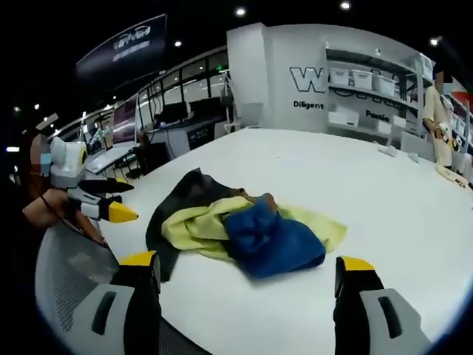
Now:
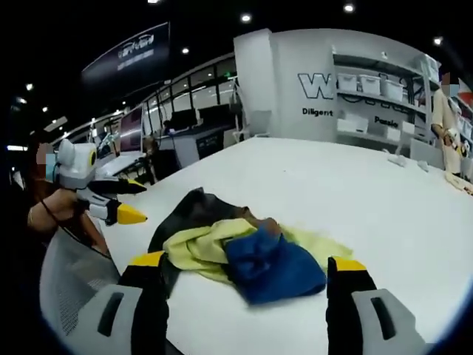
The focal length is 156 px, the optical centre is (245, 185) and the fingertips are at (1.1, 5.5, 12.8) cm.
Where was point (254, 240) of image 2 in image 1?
[253, 214]
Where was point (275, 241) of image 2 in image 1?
[273, 216]
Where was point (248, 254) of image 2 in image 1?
[248, 228]
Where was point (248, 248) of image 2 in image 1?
[248, 221]
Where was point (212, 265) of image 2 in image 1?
[211, 243]
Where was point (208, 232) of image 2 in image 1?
[205, 212]
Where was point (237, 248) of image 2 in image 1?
[237, 221]
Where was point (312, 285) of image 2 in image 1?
[311, 257]
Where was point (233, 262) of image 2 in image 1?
[233, 236]
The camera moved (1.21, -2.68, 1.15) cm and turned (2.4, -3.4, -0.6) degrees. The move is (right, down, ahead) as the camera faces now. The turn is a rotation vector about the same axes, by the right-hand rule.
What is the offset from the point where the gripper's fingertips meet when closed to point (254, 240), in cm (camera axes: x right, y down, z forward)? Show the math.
In image 1: (253, 214)
Lens distortion: too large to triangulate
Depth by eye: about 21.3 cm
Right of the camera: about 1.3 cm
Down from the camera: about 7.9 cm
From the fingertips = (right, down, depth) - fingertips = (1.3, 7.9, 21.3) - (1.1, 5.5, 12.8) = (0.2, 2.4, 8.5) cm
Would the fingertips close on that exact spot? no
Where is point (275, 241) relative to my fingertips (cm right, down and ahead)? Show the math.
In image 1: (273, 216)
Lens distortion: too large to triangulate
Depth by eye: about 22.2 cm
Right of the camera: about 4.5 cm
Down from the camera: about 8.5 cm
From the fingertips = (right, down, depth) - fingertips = (4.5, 8.5, 22.2) - (1.1, 5.5, 12.8) = (3.4, 3.0, 9.4) cm
Would the fingertips close on that exact spot? no
